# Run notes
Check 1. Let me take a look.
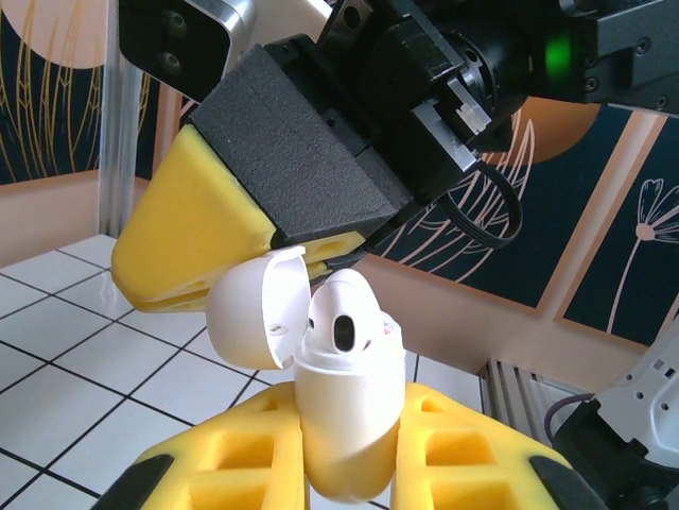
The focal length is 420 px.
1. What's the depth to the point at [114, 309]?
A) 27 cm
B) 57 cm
B) 57 cm
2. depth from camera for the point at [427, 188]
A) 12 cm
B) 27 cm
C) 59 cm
A) 12 cm
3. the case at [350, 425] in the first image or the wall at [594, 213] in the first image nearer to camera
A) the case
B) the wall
A) the case
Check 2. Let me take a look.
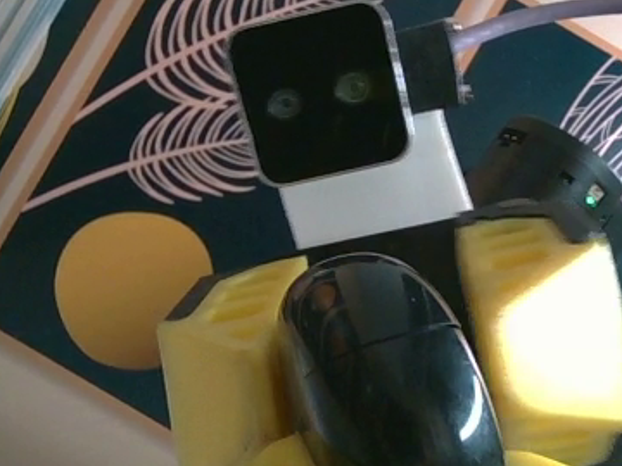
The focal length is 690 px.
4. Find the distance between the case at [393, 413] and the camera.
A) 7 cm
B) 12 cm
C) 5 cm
A) 7 cm
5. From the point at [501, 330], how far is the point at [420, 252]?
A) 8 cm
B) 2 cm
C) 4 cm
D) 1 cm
A) 8 cm
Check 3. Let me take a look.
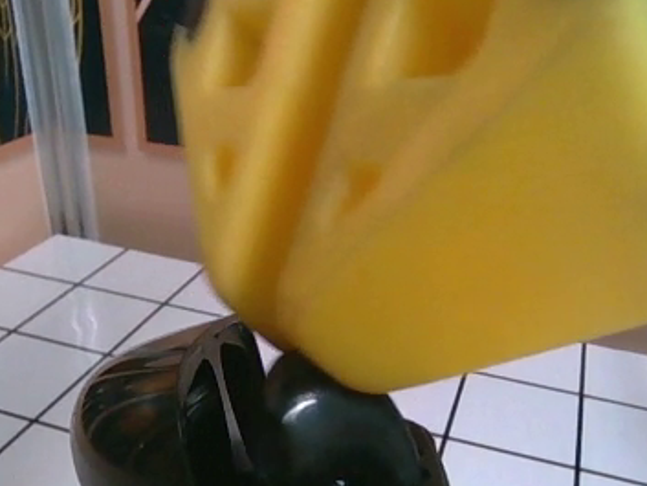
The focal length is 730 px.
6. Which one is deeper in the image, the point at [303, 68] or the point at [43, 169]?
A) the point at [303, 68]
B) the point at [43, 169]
B) the point at [43, 169]
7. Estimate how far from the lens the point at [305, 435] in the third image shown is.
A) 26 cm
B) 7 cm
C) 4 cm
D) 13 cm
B) 7 cm
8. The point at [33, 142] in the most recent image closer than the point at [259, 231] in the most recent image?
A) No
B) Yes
A) No
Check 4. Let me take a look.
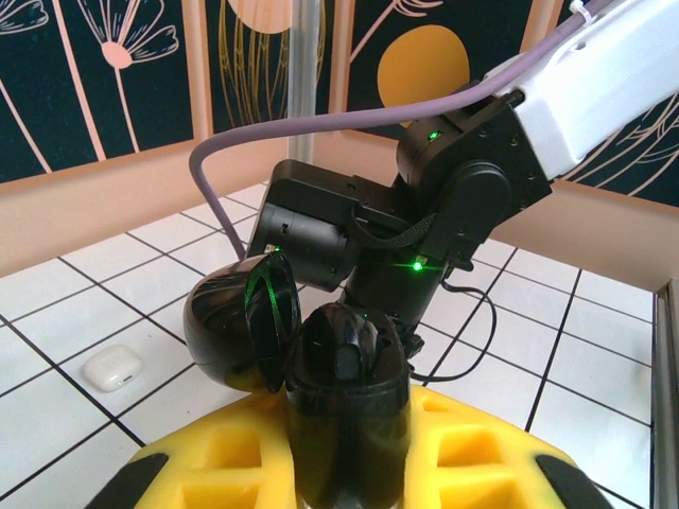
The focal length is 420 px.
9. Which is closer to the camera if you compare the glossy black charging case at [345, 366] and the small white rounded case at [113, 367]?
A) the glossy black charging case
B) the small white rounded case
A) the glossy black charging case
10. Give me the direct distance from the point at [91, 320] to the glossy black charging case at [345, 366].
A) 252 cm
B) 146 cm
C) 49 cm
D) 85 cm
C) 49 cm
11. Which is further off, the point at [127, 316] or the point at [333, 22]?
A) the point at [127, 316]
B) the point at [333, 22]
B) the point at [333, 22]
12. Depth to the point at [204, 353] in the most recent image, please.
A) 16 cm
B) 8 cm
B) 8 cm
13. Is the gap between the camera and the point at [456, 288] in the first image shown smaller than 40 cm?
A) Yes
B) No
B) No
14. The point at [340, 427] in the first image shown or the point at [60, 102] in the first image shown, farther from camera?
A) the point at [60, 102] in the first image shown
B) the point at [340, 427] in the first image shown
A) the point at [60, 102] in the first image shown
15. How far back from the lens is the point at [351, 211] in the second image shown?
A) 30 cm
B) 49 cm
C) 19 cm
C) 19 cm
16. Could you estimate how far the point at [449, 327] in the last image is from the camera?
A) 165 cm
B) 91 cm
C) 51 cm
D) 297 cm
C) 51 cm
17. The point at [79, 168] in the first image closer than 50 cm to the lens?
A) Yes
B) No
B) No
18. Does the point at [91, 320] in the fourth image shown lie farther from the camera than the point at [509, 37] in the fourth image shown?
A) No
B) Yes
A) No
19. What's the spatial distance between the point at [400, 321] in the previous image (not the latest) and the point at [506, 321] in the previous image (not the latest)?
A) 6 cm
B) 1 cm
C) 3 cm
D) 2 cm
B) 1 cm
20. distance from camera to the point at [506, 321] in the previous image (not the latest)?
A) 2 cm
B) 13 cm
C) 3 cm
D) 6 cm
D) 6 cm
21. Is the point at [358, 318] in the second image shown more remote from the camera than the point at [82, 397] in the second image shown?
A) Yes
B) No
B) No
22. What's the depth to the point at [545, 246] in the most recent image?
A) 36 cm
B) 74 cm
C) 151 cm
B) 74 cm
